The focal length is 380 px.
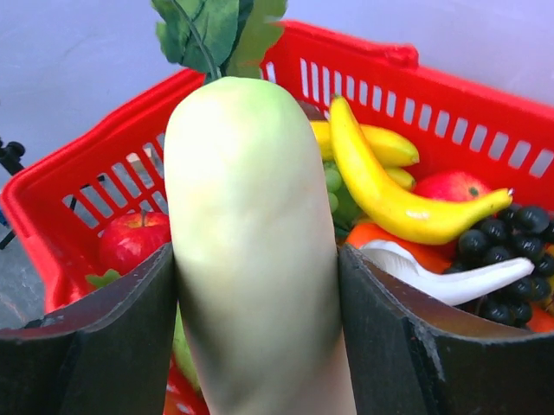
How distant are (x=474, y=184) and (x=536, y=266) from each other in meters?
0.08

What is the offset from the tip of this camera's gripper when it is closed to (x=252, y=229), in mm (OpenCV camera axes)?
(-1, -11, -36)

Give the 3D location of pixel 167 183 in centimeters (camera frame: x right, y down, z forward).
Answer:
(-3.8, -0.8, 12.7)

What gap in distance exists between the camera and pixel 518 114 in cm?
27.2

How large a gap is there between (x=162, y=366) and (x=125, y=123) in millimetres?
256

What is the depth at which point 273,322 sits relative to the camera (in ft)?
0.38

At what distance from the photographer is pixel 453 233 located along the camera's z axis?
10.16 inches

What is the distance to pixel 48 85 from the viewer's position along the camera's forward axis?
0.66 metres

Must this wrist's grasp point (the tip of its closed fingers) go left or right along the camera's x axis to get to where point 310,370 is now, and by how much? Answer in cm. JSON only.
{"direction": "right", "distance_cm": 1.8}

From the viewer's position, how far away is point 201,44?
147mm

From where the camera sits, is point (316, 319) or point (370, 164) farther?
point (370, 164)

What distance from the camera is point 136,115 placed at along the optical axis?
0.32 meters

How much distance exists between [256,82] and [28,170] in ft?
0.79

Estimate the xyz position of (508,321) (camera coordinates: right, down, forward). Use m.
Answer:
(0.137, 0.067, 0.224)

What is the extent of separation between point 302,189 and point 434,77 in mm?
237

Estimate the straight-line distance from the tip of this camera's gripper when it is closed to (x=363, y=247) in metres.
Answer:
0.12

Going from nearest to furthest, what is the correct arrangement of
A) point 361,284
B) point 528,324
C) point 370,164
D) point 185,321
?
point 361,284, point 185,321, point 528,324, point 370,164

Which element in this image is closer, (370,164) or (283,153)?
(283,153)

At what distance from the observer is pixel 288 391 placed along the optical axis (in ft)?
0.40

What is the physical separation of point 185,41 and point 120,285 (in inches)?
4.11

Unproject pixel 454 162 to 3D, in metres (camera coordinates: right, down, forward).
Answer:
(0.153, -0.039, 0.328)

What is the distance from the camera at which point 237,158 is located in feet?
0.37

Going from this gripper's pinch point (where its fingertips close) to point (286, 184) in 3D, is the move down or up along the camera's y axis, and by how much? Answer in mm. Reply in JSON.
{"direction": "up", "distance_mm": 25}

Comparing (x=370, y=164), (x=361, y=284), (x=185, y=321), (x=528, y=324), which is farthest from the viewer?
(x=370, y=164)

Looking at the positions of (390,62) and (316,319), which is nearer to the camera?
(316,319)

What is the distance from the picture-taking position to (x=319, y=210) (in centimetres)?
12.9

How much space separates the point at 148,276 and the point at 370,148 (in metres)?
0.25
